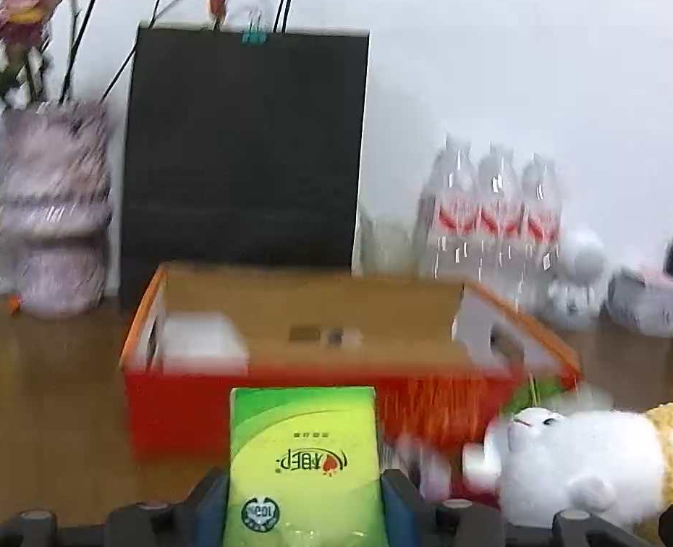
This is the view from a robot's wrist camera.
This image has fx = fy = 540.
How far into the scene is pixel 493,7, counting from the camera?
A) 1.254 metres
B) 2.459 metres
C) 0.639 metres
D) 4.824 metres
C
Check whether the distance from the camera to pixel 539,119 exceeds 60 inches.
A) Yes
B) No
B
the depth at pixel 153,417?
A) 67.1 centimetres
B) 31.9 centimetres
B
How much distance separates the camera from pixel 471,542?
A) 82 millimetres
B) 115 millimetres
A
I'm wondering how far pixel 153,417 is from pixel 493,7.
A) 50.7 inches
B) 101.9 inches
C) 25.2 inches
C
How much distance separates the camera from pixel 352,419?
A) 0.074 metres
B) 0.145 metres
B
